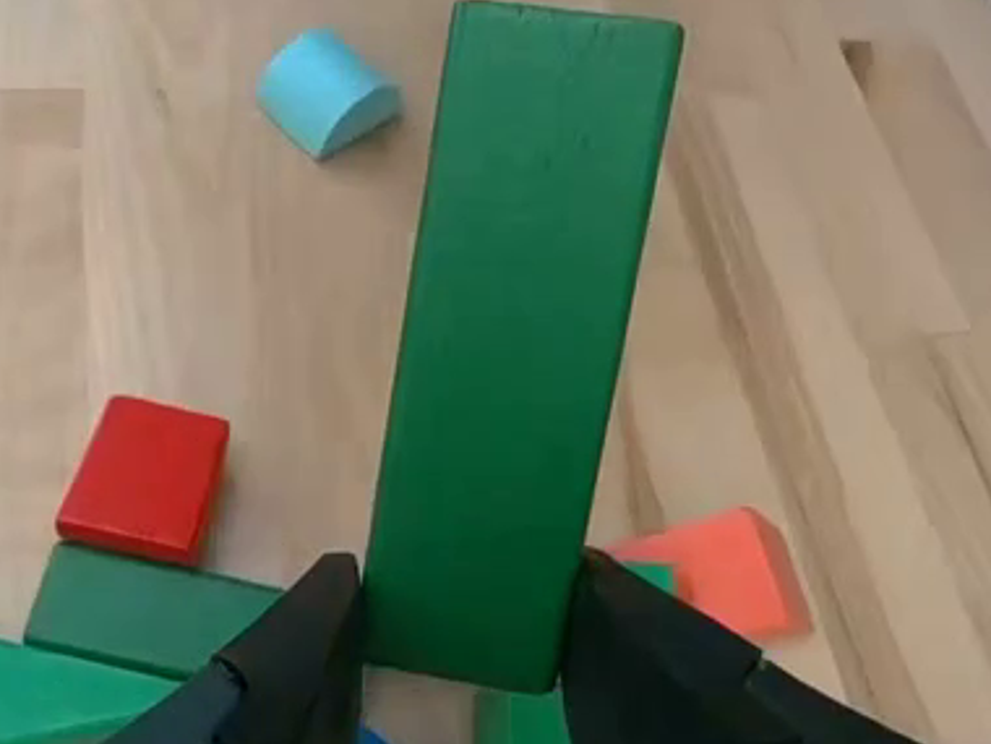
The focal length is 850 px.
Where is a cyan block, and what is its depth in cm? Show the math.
Pixel: (324, 92)
Edges: (275, 54), (368, 134)
Size in the image = √((368 − 275)² + (134 − 54)²) = 123 px
Real size ≈ 3.6 cm
Depth = focal length × real size / size in the image = 850 × 3.6 / 123 = 24.9 cm
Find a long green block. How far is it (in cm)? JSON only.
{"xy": [515, 335], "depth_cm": 8.9}
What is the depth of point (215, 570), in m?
0.203
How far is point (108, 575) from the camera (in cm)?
18.2
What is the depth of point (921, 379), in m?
0.266
